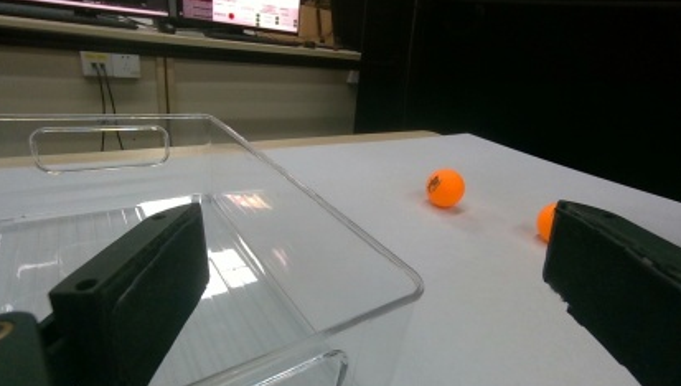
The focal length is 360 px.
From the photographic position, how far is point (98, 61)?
1174 millimetres

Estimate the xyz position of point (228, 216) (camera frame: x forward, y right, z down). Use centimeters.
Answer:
(29.1, -9.1, 2.0)

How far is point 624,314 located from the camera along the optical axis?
0.206 feet

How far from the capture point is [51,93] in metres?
1.16

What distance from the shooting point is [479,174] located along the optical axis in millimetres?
504

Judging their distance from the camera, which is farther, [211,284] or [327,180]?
[327,180]

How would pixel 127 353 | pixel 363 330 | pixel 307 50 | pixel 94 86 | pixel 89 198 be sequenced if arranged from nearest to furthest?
pixel 127 353
pixel 363 330
pixel 89 198
pixel 94 86
pixel 307 50

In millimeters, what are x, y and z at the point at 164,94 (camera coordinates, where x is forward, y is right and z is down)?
(1365, -681, -379)

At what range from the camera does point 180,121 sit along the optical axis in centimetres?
28.8

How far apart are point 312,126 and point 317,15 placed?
2.042ft

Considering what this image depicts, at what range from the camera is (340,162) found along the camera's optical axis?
1.540ft

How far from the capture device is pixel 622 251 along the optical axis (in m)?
0.06

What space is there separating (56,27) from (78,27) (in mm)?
56

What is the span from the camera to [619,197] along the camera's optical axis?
49.7 centimetres

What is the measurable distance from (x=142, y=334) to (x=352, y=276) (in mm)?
108

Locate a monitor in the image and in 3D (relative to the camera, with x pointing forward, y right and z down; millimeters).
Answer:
[239,10], at (1677, -477, -864)

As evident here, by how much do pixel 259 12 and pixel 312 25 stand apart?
311 mm

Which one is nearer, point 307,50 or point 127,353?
point 127,353
